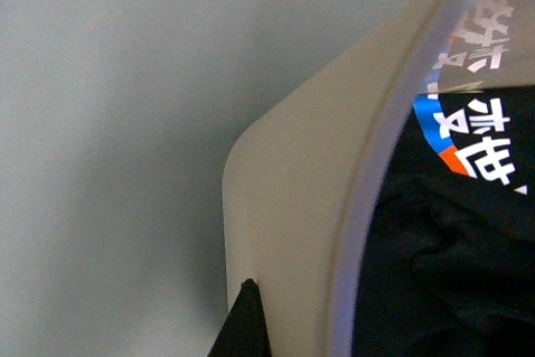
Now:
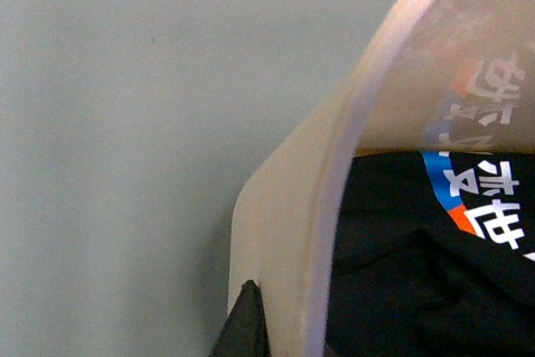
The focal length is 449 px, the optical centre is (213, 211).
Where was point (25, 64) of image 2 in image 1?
out of view
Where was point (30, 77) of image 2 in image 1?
out of view
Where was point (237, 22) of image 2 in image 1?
out of view
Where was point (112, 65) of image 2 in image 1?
out of view
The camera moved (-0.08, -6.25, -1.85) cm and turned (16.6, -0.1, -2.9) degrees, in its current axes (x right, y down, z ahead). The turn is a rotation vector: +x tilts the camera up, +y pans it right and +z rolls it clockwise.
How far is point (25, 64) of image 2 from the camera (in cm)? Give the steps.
Match in image 1: out of view, so can't triangulate
Depth ~ 42.7 cm
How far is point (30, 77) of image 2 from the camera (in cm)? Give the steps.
Match in image 1: out of view, so can't triangulate
Depth ~ 42.3 cm
